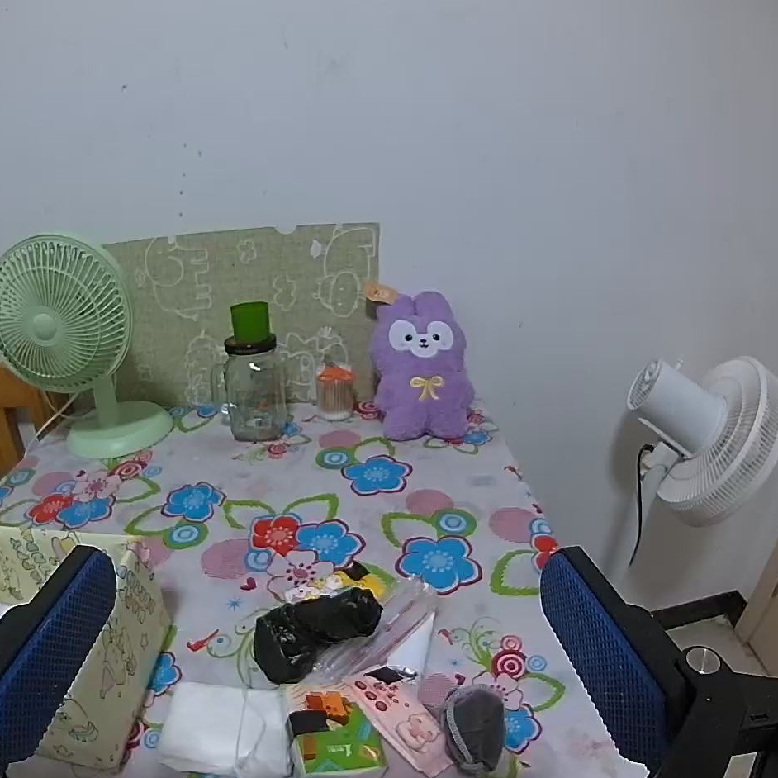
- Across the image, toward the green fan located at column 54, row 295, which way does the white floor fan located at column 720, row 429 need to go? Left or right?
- left
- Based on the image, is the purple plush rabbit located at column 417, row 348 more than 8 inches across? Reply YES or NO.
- NO
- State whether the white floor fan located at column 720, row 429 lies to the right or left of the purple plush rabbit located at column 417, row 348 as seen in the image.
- right
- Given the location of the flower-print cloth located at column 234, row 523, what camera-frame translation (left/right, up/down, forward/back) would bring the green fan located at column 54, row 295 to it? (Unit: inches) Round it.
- 9 inches to the right, 10 inches down, 1 inch back
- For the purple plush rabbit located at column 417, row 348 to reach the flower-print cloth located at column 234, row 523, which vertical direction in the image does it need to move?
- down
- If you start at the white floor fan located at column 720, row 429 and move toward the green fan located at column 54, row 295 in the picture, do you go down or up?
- up
